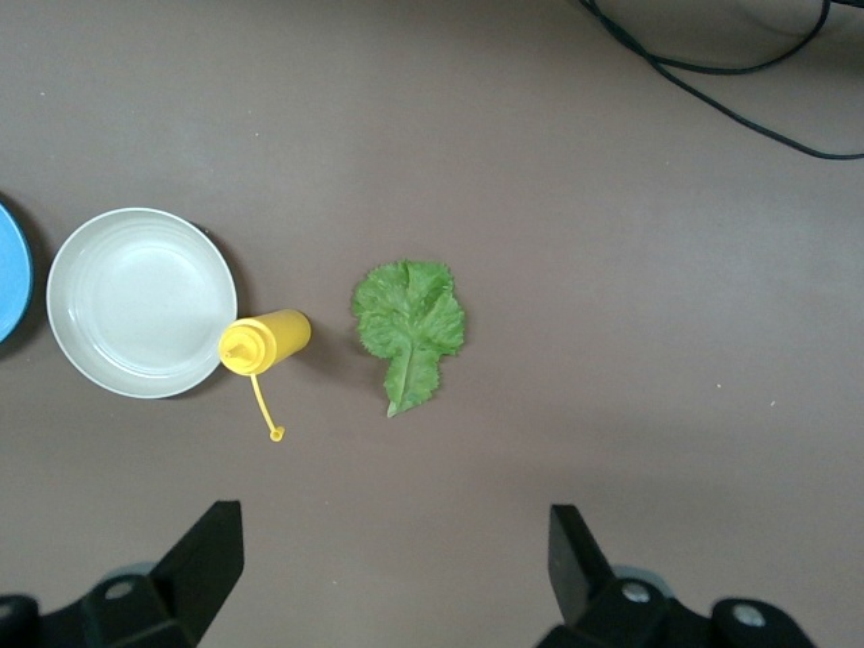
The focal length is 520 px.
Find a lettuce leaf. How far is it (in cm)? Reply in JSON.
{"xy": [409, 313], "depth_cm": 55.4}
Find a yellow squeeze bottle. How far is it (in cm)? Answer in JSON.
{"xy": [257, 343], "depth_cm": 42.2}
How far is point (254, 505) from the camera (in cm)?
59.1
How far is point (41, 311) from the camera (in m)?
0.57
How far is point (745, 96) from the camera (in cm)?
54.3
